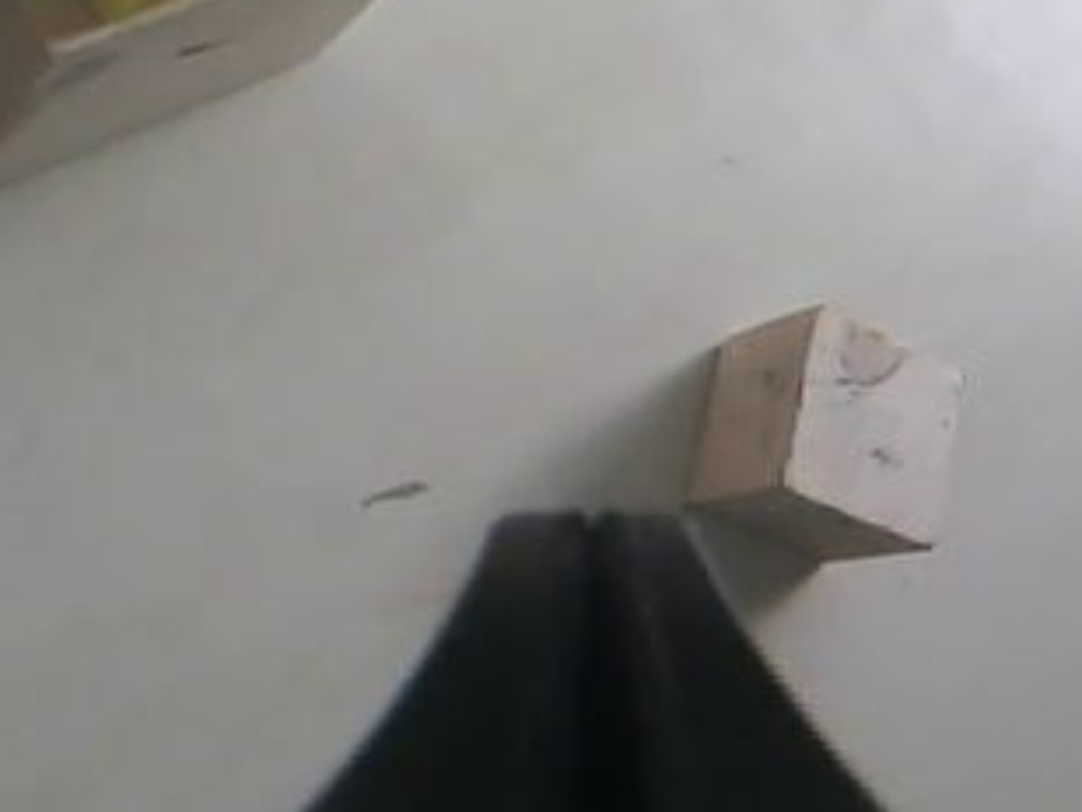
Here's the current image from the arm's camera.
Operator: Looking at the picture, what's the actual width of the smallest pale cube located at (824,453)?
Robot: Just about 5.3 centimetres.
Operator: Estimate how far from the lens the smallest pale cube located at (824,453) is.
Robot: It's roughly 34.9 centimetres from the lens.
